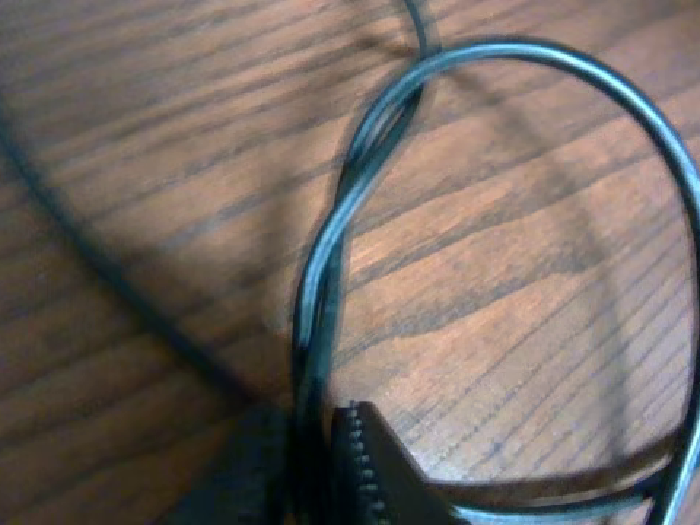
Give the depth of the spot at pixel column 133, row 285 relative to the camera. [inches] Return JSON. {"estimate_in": 3.7}
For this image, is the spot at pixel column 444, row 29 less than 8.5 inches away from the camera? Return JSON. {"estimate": true}
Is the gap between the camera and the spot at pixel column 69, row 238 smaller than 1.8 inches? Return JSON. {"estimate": false}
